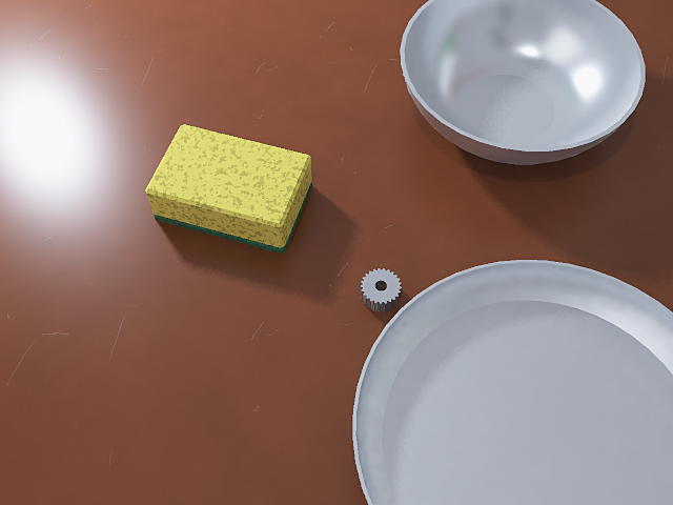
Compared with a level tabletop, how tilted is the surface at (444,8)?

Approximately 72 degrees.

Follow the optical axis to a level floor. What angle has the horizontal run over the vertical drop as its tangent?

Approximately 32 degrees.

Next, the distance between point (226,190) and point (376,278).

Approximately 11.3 centimetres.

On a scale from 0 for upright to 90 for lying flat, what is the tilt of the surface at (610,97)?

Approximately 36 degrees.

